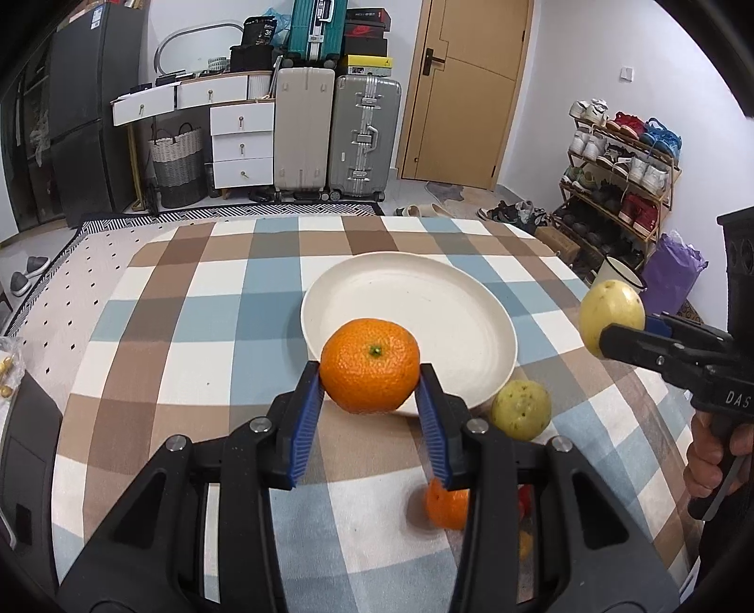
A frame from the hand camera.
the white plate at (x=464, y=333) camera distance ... 27.6 centimetres.
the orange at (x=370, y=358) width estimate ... 3.8 centimetres.
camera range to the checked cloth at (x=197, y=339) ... 23.1 centimetres.
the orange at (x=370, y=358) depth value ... 10.4 centimetres.
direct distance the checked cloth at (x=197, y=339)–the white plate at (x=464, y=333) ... 25.6 centimetres.
